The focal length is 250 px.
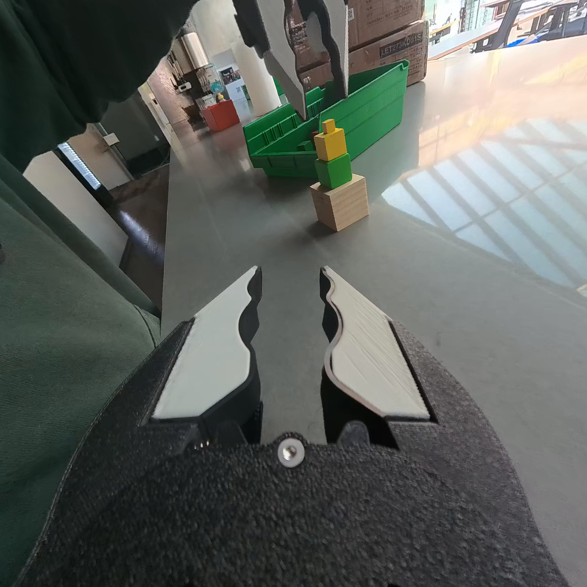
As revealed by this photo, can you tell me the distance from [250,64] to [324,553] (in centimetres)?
151.9

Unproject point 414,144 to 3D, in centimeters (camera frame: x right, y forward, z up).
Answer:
(21.7, 44.2, 26.8)

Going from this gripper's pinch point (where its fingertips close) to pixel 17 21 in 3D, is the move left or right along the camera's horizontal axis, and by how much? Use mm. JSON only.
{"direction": "left", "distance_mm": 257}

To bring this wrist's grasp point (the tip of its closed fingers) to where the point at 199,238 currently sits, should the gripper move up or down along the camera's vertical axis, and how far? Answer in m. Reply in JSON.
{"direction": "up", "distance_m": 0.085}

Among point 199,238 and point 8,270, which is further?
point 199,238

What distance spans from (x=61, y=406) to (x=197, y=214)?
1.483 feet

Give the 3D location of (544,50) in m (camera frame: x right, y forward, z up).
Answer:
(0.601, 0.589, 0.581)

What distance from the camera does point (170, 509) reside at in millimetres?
44

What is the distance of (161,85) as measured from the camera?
270.4 centimetres

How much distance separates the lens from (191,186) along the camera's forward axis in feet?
2.341

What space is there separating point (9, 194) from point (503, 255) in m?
0.417

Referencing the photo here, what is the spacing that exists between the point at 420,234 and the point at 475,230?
5.0 cm

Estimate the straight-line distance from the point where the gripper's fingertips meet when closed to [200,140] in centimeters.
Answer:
150.4

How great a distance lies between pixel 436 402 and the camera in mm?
65

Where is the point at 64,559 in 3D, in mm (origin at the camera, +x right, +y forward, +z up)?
(-38, 41, -44)

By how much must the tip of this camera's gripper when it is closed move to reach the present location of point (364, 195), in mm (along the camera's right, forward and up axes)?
(89, 155, 108)

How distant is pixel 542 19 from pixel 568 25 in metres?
0.939

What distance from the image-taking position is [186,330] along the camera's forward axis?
8.8 centimetres

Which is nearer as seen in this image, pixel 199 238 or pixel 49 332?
pixel 49 332

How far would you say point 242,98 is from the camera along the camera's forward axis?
7.744 feet

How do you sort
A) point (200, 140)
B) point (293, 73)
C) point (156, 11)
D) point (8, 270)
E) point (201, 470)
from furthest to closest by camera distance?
point (200, 140), point (156, 11), point (293, 73), point (8, 270), point (201, 470)

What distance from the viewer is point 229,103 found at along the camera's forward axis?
1279 millimetres

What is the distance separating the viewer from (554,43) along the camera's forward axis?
604mm

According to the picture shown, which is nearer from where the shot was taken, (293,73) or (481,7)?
(293,73)

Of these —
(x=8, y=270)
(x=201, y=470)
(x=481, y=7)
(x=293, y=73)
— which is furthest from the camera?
(x=481, y=7)

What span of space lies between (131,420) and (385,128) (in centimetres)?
62.2

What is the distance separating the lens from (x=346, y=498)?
0.148 feet
